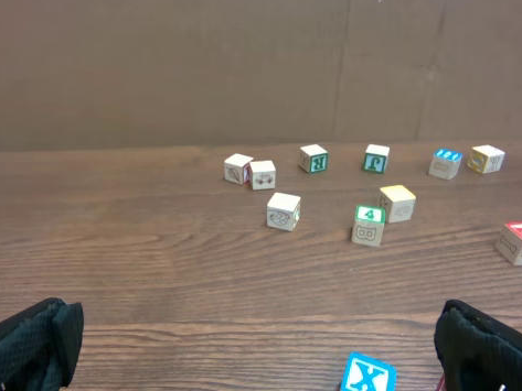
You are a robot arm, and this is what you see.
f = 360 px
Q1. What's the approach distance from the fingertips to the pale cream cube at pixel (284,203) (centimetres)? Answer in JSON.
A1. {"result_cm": 28.1}

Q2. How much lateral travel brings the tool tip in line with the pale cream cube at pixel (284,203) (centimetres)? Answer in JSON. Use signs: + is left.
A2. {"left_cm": -4.3}

